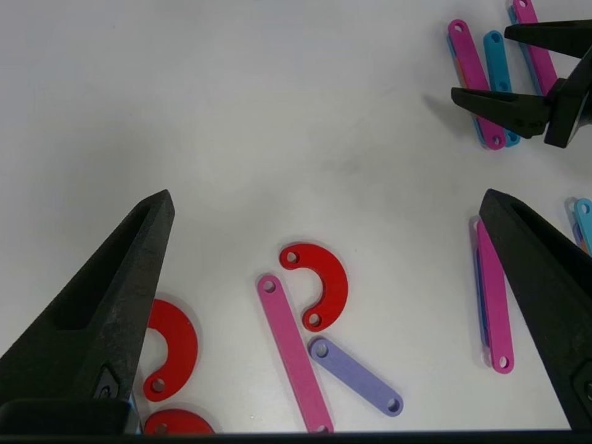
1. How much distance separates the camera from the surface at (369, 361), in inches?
12.3
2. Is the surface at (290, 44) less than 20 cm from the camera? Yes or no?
No
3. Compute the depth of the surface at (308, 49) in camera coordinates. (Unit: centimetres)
34.9
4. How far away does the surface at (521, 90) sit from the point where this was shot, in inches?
15.4
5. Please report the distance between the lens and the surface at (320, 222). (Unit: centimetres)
32.4
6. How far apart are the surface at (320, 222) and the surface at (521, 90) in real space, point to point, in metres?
0.252
